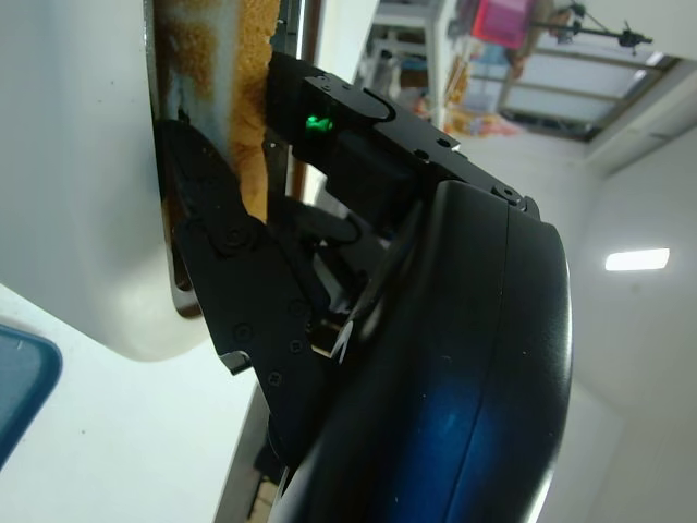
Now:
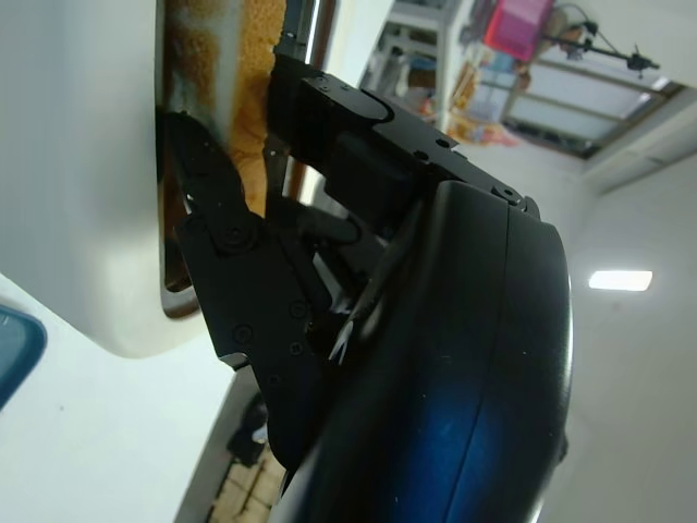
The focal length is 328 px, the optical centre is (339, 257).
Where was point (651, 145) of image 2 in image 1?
[652, 121]
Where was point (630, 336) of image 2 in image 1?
[651, 316]
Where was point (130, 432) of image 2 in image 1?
[152, 449]
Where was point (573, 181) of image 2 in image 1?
[576, 165]
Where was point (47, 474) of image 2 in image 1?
[73, 496]
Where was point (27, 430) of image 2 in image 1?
[50, 453]
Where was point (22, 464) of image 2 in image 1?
[47, 487]
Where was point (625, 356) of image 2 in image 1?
[649, 338]
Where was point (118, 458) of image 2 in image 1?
[142, 476]
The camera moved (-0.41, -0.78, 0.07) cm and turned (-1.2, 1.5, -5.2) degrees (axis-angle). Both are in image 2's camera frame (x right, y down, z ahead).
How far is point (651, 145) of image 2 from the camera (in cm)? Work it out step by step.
Same point in image 1: (652, 121)
Lens distortion: too large to triangulate
Estimated depth ≈ 306.1 cm
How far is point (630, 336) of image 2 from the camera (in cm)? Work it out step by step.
Same point in image 1: (651, 316)
Lens distortion: small
Without the rotation = (651, 316) rotated by (1.2, -1.5, 5.2) degrees = (628, 334)
Disparity in x = 628 − 630 = -2 px, too small to triangulate
Estimated depth ≈ 276.2 cm
